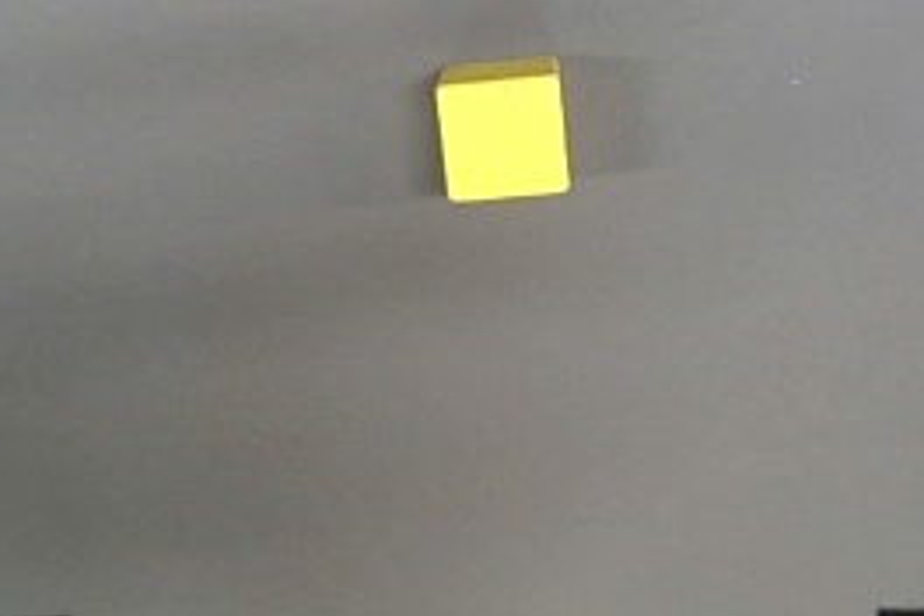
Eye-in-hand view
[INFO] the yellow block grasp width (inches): 2
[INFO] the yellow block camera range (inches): 21
